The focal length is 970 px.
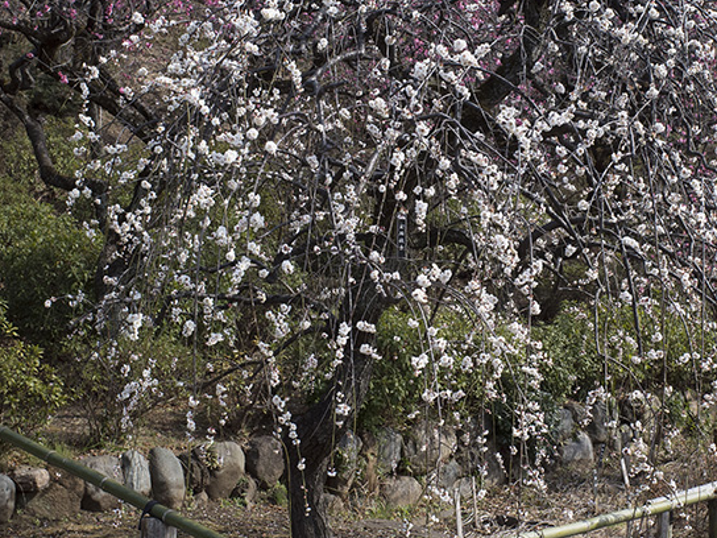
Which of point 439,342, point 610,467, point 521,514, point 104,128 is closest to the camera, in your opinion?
point 439,342

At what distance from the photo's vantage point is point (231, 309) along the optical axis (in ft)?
20.4

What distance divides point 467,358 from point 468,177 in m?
0.67

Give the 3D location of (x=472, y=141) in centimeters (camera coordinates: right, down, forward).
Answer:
(40, -45, 339)

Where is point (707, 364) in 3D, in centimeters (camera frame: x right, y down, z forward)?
(121, 33, 334)

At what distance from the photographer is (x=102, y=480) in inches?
116

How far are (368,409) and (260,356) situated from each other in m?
2.30

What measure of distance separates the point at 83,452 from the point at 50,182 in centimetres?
270

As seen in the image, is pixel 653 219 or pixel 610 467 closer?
pixel 653 219

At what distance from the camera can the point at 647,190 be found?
11.4 ft

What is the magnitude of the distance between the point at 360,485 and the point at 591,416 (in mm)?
2157

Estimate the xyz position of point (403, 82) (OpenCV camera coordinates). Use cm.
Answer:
(17, -68, 350)

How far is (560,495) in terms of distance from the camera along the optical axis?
6.96 metres

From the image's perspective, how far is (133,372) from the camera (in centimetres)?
598

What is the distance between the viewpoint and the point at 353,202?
10.9 feet

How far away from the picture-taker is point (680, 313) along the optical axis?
11.4 ft

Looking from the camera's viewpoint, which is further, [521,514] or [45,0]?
[45,0]

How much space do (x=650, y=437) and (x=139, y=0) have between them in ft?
18.6

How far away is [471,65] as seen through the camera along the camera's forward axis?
3.35 meters

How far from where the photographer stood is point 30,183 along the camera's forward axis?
456 inches

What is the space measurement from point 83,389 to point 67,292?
111 centimetres

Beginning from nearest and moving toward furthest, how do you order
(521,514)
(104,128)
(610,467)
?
(521,514), (610,467), (104,128)
